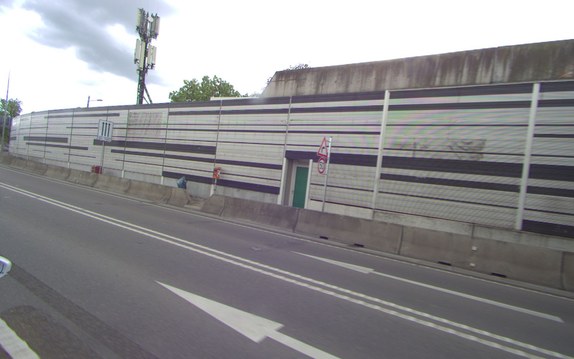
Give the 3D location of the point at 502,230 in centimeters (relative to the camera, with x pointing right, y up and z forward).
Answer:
(615, -119, 846)

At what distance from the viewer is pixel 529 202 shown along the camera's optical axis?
8216mm

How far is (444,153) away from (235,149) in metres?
8.70

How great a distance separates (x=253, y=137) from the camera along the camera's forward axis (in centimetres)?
1330

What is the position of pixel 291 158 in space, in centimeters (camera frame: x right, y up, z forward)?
(14, 117, 1216)

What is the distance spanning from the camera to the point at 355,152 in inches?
425

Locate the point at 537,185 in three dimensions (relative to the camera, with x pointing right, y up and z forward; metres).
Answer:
(6.86, 0.06, 8.11)

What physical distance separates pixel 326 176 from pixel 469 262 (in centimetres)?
543

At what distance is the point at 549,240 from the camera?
312 inches

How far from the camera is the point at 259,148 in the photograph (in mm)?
13090

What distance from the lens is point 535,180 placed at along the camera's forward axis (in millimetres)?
8154

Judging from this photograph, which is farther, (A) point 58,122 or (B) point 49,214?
(A) point 58,122

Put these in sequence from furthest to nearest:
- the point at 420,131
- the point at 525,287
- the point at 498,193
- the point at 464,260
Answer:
1. the point at 420,131
2. the point at 498,193
3. the point at 464,260
4. the point at 525,287

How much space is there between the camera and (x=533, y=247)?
7.06m

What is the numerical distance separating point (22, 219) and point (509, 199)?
41.5 feet

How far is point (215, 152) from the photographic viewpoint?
14506mm

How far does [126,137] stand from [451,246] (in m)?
18.8

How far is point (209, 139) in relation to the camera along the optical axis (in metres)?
14.8

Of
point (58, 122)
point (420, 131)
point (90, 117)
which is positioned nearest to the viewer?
point (420, 131)

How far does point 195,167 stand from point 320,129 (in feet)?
23.5

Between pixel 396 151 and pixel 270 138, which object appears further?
pixel 270 138

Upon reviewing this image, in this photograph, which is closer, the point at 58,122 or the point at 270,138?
the point at 270,138

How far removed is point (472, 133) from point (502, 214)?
95.9 inches
